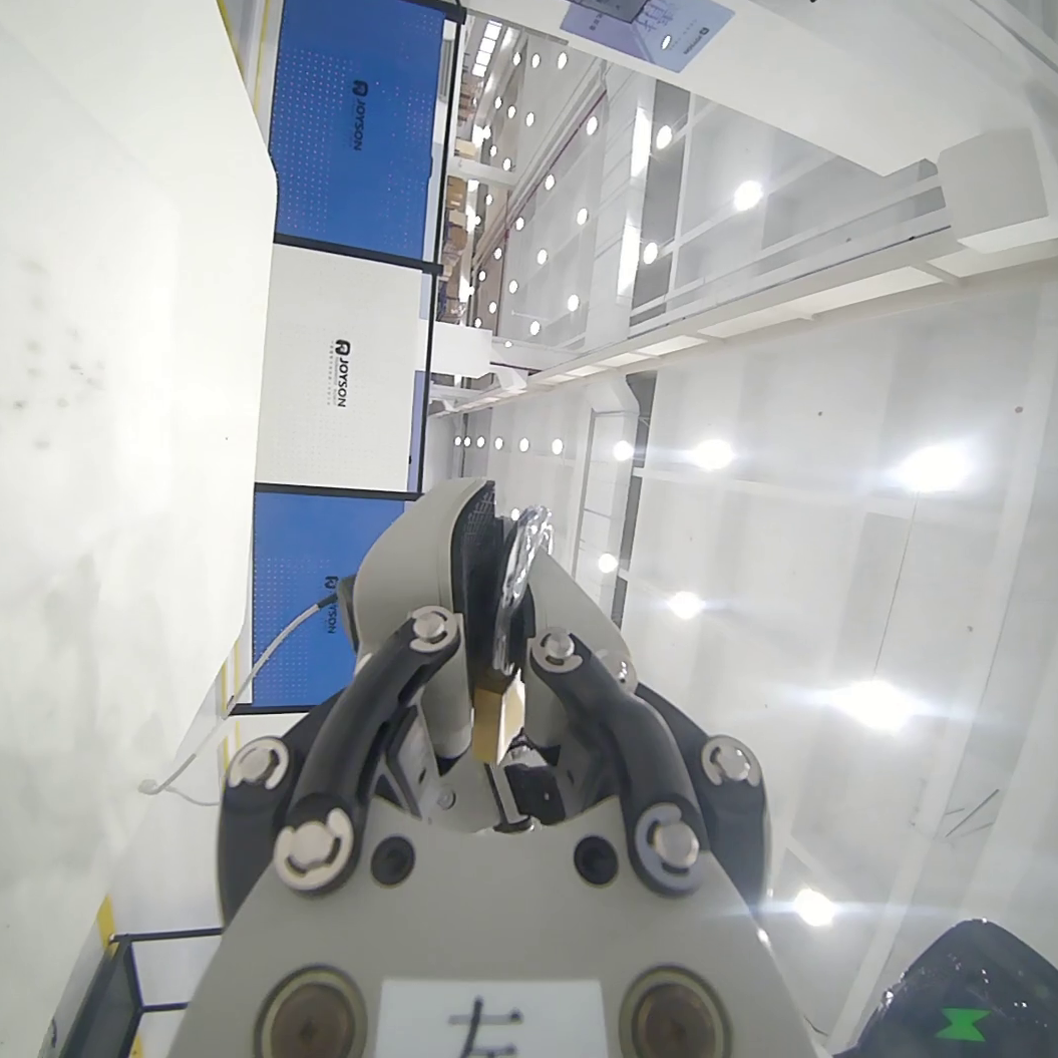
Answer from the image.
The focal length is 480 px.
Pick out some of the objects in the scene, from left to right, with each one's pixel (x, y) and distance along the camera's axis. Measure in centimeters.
1. blue partition panel: [303, 543], 282.2 cm
2. white partition panel: [336, 406], 265.0 cm

